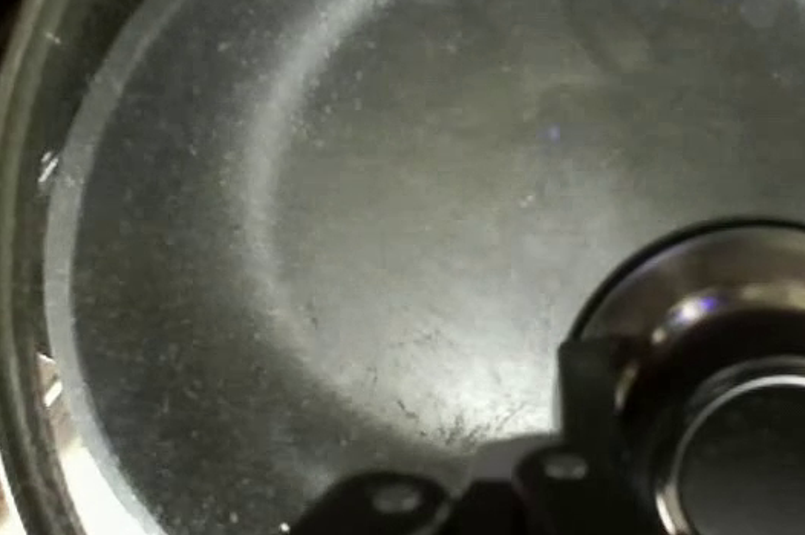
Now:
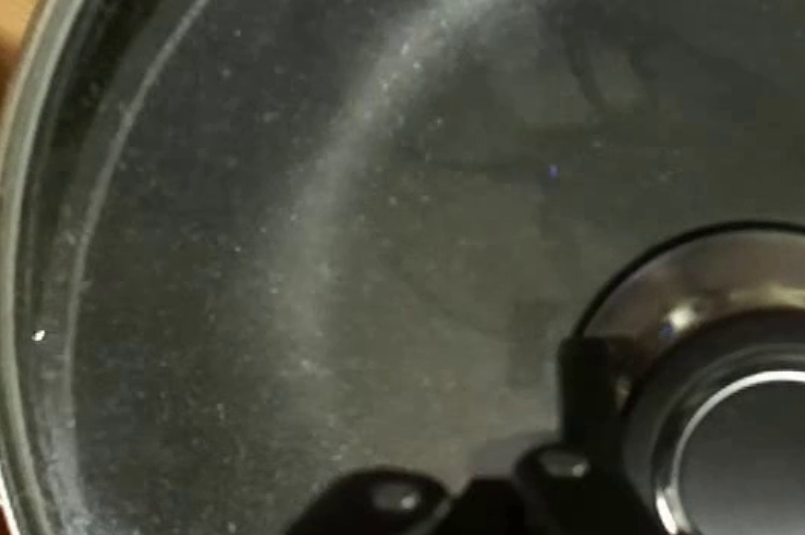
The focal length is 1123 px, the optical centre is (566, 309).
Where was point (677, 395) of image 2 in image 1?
moved
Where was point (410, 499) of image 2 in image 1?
on the gripper
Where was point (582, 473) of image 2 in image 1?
on the gripper
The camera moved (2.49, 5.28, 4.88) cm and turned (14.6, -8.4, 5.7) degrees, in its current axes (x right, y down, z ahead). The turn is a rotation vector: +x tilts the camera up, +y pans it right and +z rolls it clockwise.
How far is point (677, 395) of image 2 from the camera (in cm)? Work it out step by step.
Match in image 1: it moved, so can't triangulate
Depth by eye ≈ 16.4 cm
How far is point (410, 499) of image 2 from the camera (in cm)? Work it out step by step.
Match in image 1: it moves with the camera, so can't triangulate
Depth by eye ≈ 11.7 cm
